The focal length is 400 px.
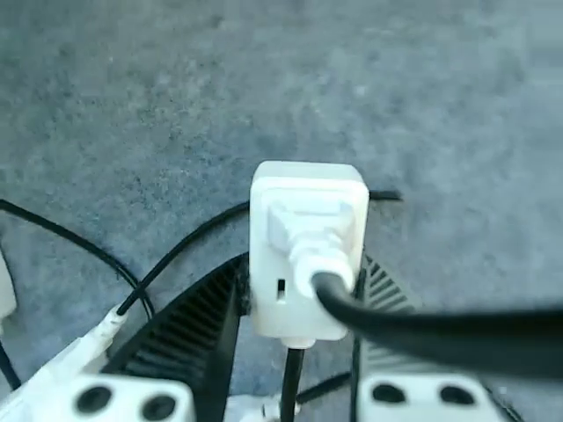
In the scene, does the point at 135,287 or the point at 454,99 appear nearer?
the point at 454,99

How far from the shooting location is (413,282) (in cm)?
15.3

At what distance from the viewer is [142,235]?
0.169 meters

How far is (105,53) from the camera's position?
6.07 inches

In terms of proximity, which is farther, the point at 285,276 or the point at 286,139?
the point at 286,139

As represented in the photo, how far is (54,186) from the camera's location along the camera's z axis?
0.563ft

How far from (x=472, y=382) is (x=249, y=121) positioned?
0.111 meters

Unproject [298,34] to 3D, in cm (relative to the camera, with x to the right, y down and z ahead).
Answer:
(0.6, -6.3, 14.0)

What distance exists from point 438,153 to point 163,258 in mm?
116

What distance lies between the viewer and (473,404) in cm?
7.2

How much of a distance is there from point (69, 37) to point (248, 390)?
164mm

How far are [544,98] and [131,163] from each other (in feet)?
0.497

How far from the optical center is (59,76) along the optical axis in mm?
160

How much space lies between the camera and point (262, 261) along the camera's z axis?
0.116 m

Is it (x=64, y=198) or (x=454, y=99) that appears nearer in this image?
(x=454, y=99)

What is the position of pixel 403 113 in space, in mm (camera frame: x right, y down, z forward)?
(43, -35, 139)

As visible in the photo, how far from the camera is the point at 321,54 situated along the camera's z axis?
0.459 feet
